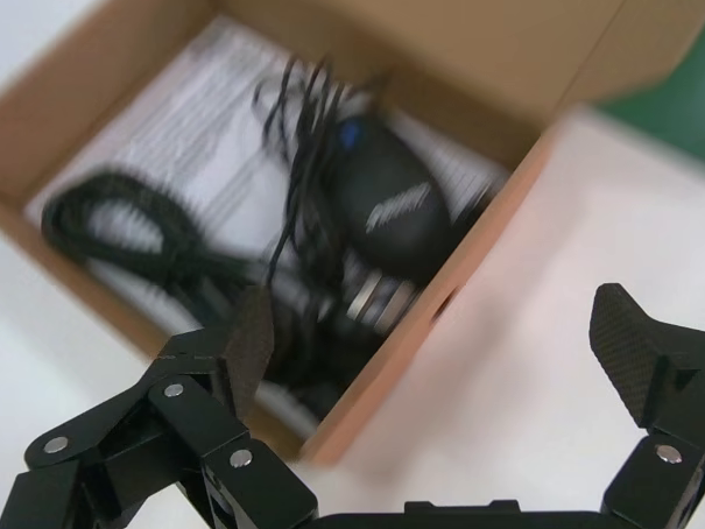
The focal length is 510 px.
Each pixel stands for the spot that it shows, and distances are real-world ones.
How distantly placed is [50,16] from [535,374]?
44.5cm

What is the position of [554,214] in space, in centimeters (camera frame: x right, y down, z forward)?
(13.2, -3.2, 32.0)

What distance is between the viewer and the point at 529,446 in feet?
0.928

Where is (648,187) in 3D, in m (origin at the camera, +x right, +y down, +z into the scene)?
(0.193, -0.051, 0.314)

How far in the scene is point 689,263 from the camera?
29.0cm

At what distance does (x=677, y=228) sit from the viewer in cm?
30.0

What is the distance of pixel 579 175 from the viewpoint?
1.066 ft

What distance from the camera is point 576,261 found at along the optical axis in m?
0.309

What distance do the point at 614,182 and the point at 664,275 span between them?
69 mm

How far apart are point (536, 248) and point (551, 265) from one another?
0.014 m

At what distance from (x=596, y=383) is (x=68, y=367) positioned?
316 mm

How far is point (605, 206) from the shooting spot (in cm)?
31.5

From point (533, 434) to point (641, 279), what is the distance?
11.5cm

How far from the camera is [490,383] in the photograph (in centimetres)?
29.8

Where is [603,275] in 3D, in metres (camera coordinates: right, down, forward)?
(0.156, 0.007, 0.303)

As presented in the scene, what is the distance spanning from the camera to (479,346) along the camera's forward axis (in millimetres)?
305

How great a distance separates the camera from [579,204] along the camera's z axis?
31.9 cm

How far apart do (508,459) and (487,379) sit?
4.7 cm
